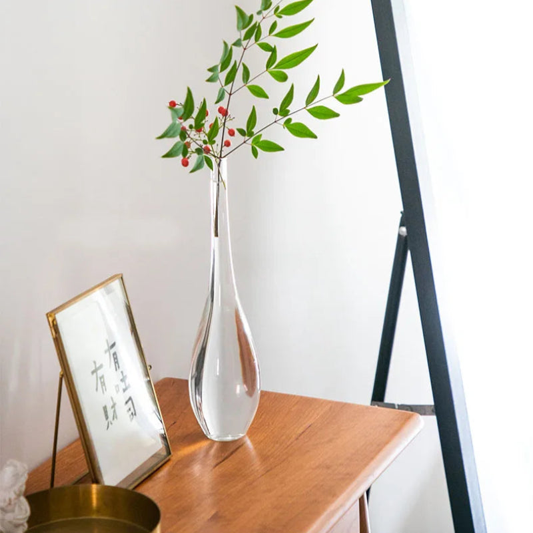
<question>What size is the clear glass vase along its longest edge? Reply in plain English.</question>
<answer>Around 290 millimeters long.</answer>
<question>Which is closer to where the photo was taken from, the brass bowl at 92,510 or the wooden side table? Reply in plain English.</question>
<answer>The brass bowl is closest.</answer>
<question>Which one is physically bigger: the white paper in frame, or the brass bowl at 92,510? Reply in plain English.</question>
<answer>That's the white paper in frame.</answer>
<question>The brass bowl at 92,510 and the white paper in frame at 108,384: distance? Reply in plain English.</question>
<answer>Around 148 millimeters.</answer>
